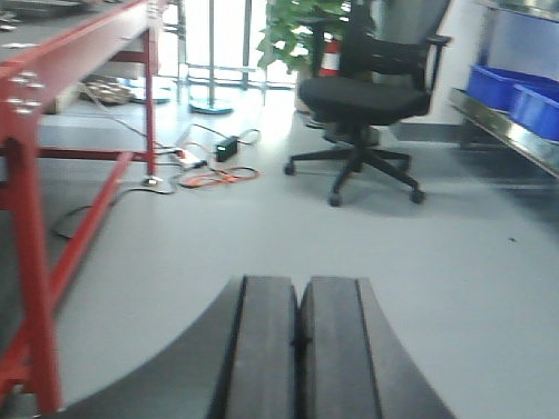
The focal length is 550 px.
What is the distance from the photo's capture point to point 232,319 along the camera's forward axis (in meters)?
0.10

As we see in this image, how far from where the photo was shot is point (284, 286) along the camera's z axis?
4.49 inches

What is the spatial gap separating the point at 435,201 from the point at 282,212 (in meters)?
0.70

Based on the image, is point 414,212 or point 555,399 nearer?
point 555,399

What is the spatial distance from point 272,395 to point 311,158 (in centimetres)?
250.6

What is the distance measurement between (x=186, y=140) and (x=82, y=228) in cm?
133.1

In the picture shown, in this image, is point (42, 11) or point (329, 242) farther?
point (329, 242)

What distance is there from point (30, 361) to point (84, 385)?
0.24m

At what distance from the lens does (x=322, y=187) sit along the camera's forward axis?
98.93 inches

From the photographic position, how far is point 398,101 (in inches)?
85.36

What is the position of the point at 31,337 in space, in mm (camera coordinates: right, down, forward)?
(-477, 247, 1084)

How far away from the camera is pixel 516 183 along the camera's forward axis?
2.66m

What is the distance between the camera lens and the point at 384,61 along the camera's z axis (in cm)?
248.7

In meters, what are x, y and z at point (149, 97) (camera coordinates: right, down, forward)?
(-0.540, -0.471, 2.300)

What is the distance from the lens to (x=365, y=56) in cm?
251.2

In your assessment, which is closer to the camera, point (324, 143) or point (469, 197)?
point (469, 197)

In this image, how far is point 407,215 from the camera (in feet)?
7.48

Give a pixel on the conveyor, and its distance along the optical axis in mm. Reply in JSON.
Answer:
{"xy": [57, 59], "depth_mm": 983}
